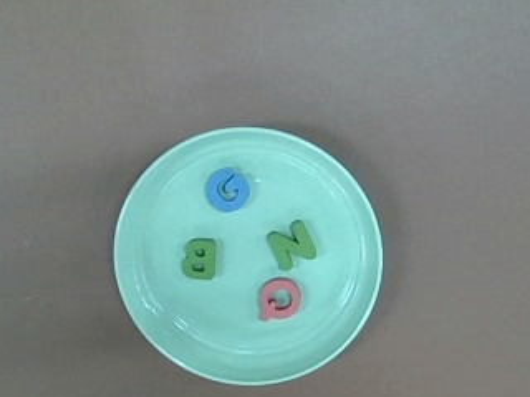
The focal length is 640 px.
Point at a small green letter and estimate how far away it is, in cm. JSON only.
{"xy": [300, 245], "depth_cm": 49.1}
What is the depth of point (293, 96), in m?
0.465
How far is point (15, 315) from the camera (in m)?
0.504
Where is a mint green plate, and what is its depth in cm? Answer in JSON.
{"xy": [211, 325], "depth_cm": 50.8}
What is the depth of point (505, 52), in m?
0.461
